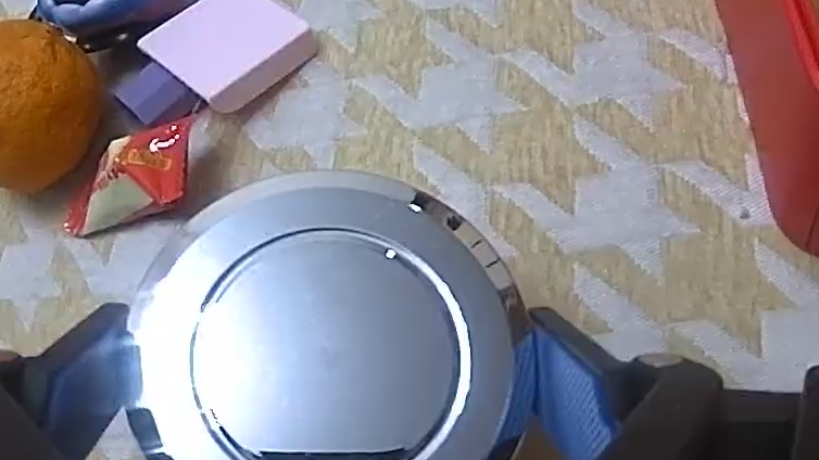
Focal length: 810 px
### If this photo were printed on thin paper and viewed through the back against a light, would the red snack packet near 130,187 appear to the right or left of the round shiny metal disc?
right

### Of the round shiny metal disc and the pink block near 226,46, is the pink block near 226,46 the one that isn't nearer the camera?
yes

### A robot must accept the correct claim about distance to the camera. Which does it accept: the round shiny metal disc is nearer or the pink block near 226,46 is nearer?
the round shiny metal disc is nearer

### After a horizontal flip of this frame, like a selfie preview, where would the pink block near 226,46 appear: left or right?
right

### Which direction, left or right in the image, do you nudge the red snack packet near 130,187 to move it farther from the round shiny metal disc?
left

